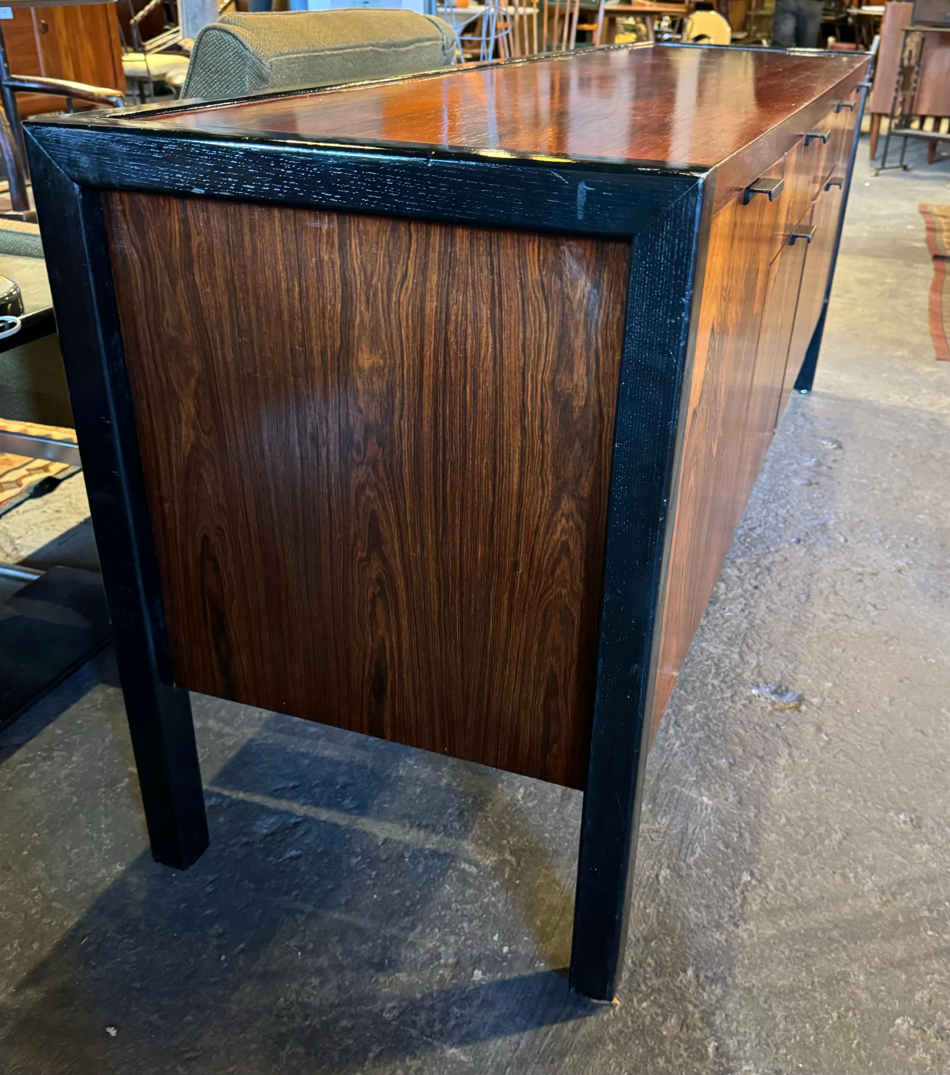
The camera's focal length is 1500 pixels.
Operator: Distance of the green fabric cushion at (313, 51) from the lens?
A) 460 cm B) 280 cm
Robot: B
